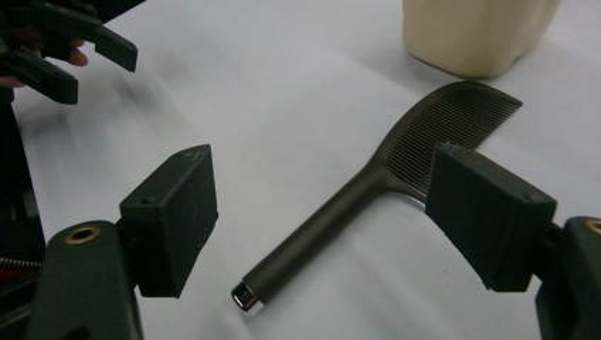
From the viewpoint of this shot, is the cup at x=475, y=31 under 10 centimeters away? True or false?

false

From the viewpoint of this shot, is the point at x=305, y=129 under 19 centimeters away? True or false?

false

From the viewpoint of this shot, is the point at x=339, y=23 under 15 centimeters away? True or false?

false

